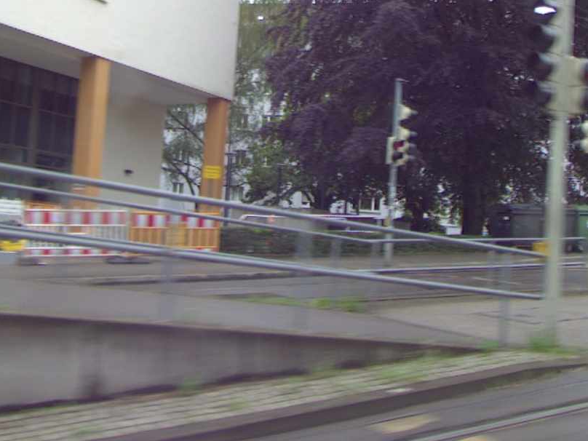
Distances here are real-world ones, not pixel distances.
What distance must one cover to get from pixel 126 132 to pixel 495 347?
19999 millimetres

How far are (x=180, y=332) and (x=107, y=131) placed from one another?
21.2m

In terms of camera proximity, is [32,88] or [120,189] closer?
[32,88]

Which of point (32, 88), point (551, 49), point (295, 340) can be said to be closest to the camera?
point (295, 340)

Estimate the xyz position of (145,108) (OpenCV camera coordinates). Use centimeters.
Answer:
(-568, -408, 2678)

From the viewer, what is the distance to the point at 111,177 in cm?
2541

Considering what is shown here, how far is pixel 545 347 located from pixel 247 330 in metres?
3.02

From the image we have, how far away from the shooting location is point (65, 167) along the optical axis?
23965mm

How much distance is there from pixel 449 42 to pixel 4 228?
1635 centimetres

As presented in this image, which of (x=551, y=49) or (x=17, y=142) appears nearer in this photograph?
(x=551, y=49)

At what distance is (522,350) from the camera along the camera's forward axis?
24.3ft

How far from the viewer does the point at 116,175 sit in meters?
25.6

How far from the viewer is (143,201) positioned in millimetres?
26999

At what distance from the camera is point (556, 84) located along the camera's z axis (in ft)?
25.3

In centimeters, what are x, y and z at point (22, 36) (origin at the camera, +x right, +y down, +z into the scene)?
(-706, -461, 1777)

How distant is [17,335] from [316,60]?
20523 mm

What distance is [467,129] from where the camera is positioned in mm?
22426

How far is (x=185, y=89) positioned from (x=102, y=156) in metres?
3.88

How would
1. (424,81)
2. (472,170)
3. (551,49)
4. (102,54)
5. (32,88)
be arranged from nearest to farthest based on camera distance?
1. (551,49)
2. (102,54)
3. (32,88)
4. (472,170)
5. (424,81)

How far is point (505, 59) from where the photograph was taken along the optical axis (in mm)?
22842

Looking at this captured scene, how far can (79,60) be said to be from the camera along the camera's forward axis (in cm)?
1996

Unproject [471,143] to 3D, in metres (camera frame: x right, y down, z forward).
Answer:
(5.64, -2.39, 23.75)

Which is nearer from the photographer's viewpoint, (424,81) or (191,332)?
(191,332)
